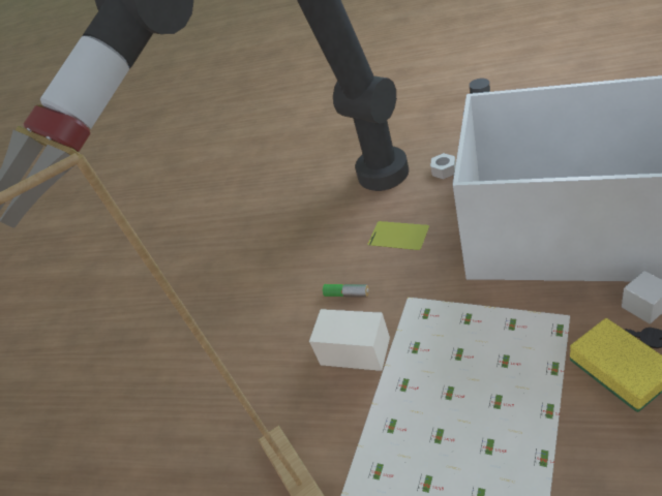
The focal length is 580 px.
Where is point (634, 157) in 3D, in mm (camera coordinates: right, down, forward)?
(433, -129, 827)

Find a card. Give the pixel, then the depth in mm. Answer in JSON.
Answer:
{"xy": [398, 235], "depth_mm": 903}

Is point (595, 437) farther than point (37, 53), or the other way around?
point (37, 53)

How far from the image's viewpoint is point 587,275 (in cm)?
74.7

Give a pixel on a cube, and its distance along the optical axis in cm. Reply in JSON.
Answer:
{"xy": [643, 297], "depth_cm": 67.2}

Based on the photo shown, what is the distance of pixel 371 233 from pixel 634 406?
445 mm

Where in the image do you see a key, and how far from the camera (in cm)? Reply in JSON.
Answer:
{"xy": [649, 336], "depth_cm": 67.4}

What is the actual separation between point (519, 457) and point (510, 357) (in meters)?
0.127

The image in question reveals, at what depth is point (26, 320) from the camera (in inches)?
38.89

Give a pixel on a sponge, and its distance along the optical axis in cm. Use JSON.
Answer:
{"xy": [620, 364], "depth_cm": 63.0}

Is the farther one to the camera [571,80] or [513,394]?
[571,80]

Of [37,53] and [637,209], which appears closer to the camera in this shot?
[637,209]

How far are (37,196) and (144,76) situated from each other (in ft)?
3.840

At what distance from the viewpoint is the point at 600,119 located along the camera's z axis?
79.7cm

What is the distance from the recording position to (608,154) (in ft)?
2.734

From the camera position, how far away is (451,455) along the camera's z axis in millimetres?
637

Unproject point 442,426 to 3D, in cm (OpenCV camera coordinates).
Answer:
(12.7, 20.4, 66.3)

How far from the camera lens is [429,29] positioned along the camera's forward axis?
1.371 metres

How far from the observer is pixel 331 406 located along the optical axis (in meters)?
0.719

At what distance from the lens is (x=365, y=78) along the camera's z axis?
0.860m

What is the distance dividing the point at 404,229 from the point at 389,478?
1.295 ft
